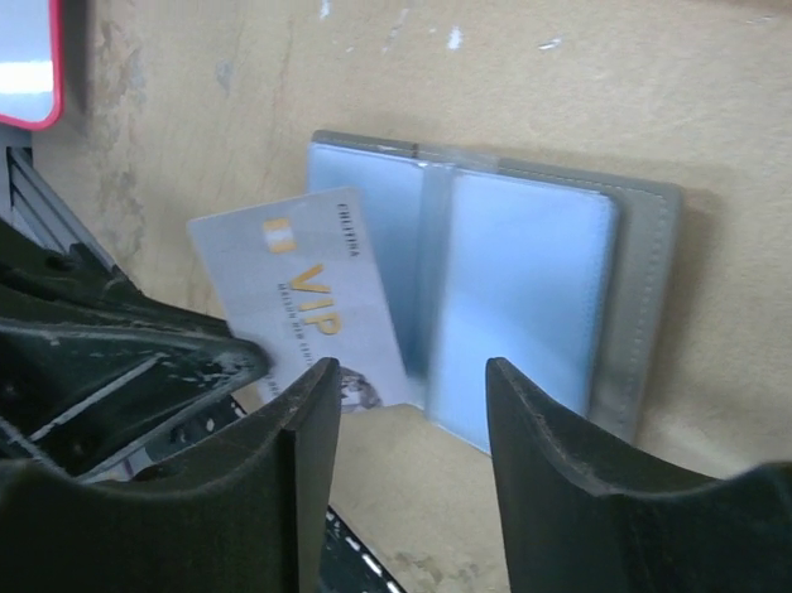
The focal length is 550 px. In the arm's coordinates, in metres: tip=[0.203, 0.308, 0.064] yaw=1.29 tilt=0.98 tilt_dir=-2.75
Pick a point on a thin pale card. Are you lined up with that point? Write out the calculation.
Thin pale card: pixel (287, 255)
Going straight down, the gripper lands at: (496, 341)
Error right in the image ≈ -0.050 m
Error up in the image ≈ 0.027 m
Image right, in the arm's axes = (cos(yaw), sin(yaw)) = (cos(1.29), sin(1.29)) = (0.277, 0.961)
Image up, in the arm's axes = (-sin(yaw), cos(yaw)) = (-0.961, 0.277)
Move = error right · image right + error up · image up = -0.050 · (0.277, 0.961) + 0.027 · (-0.961, 0.277) = (-0.040, -0.041) m
New position = tip + move = (0.203, 0.308) + (-0.040, -0.041) = (0.163, 0.267) m
Distance to move = √((-0.040)² + (-0.041)²) = 0.057 m
Lined up (within 0.02 m)? 0.057 ≥ 0.02, so no
